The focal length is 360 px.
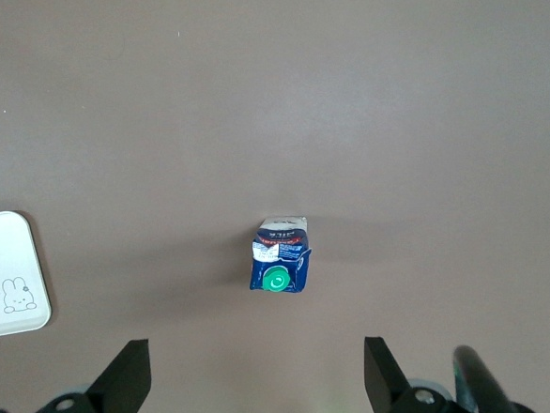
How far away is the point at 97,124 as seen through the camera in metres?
0.622

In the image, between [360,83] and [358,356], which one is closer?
[360,83]

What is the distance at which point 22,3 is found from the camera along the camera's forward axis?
600 mm

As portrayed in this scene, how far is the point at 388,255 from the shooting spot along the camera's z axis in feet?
2.117

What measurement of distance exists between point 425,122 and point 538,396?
0.568 m

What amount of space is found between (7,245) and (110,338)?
9.63 inches

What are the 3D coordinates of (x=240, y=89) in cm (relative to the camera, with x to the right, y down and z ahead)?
(-5.7, -19.6, 61.3)

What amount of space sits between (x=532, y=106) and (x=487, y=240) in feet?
0.793

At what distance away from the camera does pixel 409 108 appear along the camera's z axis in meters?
0.613

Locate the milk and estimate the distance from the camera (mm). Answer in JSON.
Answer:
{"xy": [281, 257], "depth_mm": 447}

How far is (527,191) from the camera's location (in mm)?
628

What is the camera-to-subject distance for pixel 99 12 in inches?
23.61

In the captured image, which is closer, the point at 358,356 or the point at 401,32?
the point at 401,32

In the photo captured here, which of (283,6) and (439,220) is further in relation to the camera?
(439,220)

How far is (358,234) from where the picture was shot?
0.641m

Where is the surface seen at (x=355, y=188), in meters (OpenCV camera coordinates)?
(0.140, -0.032, 0.631)

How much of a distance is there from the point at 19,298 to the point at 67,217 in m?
0.173

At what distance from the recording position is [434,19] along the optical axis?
0.595 m
